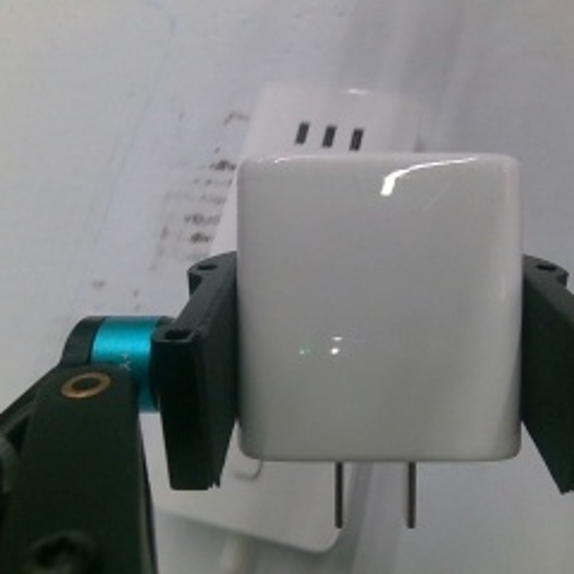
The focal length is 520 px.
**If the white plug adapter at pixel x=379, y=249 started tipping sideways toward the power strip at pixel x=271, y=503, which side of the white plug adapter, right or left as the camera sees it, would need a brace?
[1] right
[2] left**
2

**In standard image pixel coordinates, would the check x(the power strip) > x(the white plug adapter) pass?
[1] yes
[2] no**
2

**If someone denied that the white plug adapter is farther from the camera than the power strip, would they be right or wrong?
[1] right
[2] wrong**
1

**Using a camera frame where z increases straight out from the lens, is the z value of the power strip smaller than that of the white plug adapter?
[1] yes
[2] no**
2

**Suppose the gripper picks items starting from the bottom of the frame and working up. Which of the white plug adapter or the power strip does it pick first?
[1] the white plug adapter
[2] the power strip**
2

